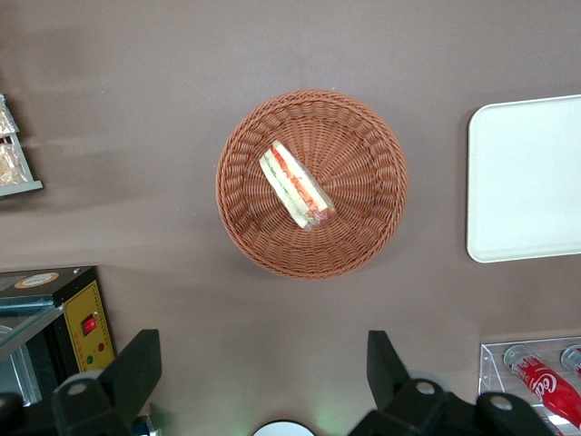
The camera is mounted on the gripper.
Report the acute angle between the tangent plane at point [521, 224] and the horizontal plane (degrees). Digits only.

0

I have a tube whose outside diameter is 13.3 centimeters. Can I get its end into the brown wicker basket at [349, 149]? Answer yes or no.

yes

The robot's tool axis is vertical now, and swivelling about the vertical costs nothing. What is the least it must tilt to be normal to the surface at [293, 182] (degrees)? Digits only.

42

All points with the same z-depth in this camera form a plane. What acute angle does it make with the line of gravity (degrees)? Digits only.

76

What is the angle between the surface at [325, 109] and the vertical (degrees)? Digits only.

27

